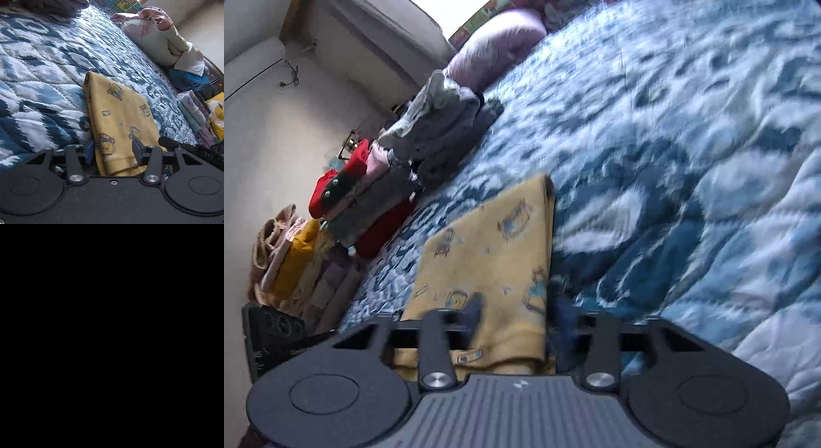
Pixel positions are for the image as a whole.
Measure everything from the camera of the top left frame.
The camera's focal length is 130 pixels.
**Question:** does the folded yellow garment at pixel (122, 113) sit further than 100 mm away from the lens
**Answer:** yes

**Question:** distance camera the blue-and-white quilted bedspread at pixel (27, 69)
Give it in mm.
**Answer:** Around 134 mm.

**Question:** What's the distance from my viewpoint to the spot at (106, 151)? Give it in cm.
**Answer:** About 13.5 cm from the camera.

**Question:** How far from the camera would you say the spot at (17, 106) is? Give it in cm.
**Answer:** The spot at (17, 106) sits about 10.5 cm away.

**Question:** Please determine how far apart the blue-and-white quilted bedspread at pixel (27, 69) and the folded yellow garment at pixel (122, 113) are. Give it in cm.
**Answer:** Straight line: 14.6 cm.

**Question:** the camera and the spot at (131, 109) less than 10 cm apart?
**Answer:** no

